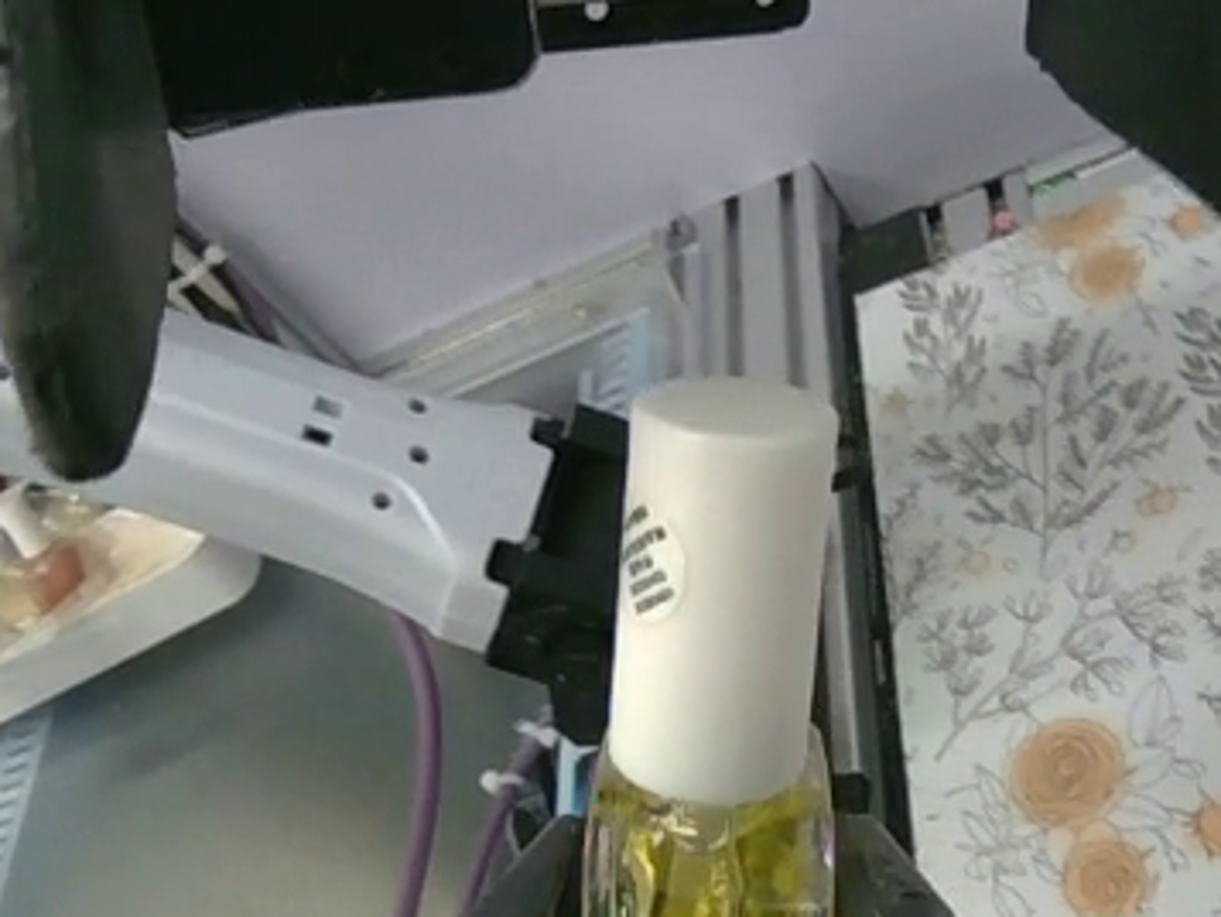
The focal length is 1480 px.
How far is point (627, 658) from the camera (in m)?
0.11
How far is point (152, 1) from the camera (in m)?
0.15
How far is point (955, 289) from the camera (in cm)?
62.7
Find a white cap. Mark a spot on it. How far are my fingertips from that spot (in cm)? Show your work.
Where the fingertips would meet: at (714, 839), depth ≈ 14.9 cm
White cap: at (733, 443), depth ≈ 10.4 cm
Ahead = object depth − fingertip depth = 10.4 − 14.9 = -4.5 cm
Right of the fingertips ≈ 0.2 cm
Down from the fingertips ≈ -3.3 cm
Distance = √(ahead² + right² + down²) = √((-4.5)² + 0.2² + (-3.3)²) = 5.6 cm
